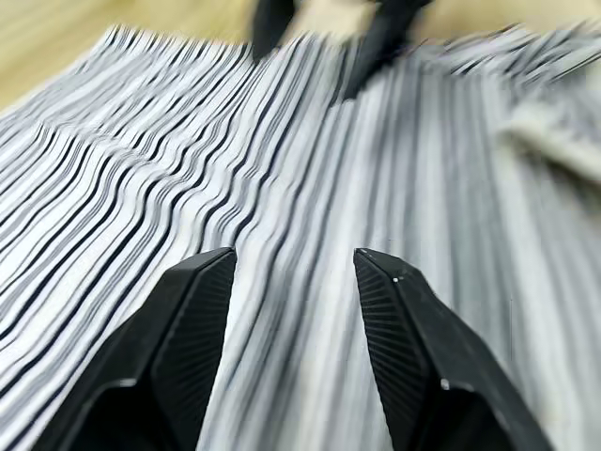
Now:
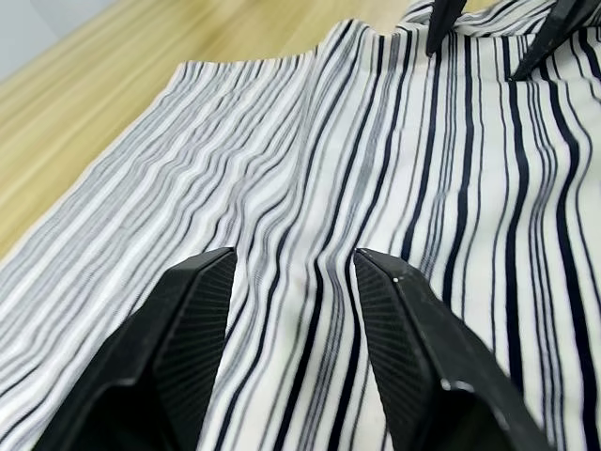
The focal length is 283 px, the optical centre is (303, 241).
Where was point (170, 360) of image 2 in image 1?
on the gripper
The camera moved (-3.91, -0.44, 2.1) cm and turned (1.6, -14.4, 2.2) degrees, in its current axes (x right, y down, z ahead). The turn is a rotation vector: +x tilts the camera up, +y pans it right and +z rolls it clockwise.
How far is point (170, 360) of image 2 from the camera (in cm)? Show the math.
Same point in image 1: it moves with the camera, so can't triangulate
Depth by eye ≈ 5.6 cm
